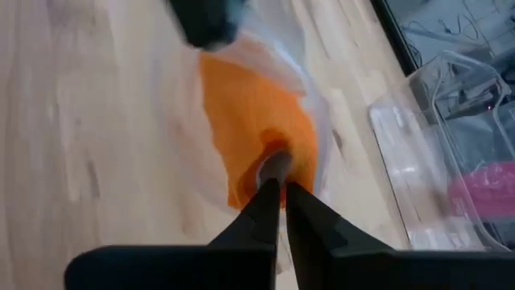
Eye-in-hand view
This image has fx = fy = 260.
Shift needed to aim at the orange cloth at [257, 138], excluding any forward motion? Answer in a sentence.
Answer: Correction is 0.011 m to the left and 0.017 m up.
How far does the arm still need to advance before the fingertips are even with the orange cloth at [257, 138]? Tell me briefly.
Answer: Roughly 0.017 m ahead of the tips.
